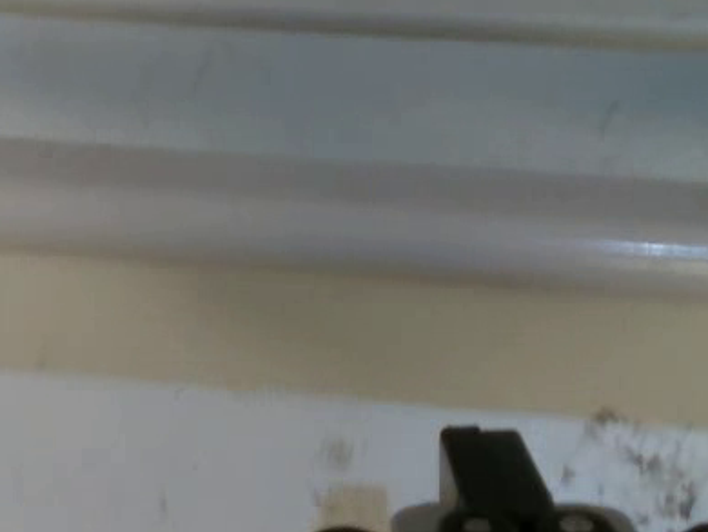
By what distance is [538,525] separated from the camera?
0.451 feet

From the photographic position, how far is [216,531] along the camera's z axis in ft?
0.941

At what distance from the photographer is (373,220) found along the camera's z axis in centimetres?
19.3

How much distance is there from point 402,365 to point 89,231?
0.411 feet

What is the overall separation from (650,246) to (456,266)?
0.033 m

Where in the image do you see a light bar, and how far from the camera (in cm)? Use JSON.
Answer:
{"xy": [285, 211], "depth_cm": 19.3}

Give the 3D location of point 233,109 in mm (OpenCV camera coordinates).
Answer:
(-35, -45, 317)

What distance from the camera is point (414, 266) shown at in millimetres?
196

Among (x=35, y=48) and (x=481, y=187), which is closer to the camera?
(x=481, y=187)

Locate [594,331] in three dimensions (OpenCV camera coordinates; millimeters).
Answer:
(65, 18, 301)

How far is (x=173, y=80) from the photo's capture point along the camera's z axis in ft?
1.045

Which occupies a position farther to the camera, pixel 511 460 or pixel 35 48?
pixel 35 48

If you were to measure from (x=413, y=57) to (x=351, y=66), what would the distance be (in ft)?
0.059

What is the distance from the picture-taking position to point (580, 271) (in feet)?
0.638

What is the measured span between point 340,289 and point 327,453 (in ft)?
0.148

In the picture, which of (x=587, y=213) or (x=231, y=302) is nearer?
(x=587, y=213)

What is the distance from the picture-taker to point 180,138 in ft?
1.032

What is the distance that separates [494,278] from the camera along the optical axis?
0.647 ft
